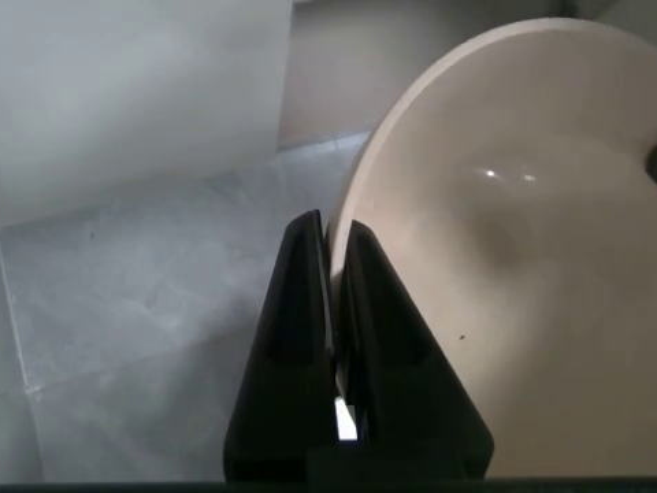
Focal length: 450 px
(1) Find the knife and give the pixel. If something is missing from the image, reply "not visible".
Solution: not visible
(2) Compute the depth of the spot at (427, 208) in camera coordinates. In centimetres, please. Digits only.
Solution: 16.4
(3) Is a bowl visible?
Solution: Yes
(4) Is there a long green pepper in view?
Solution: No
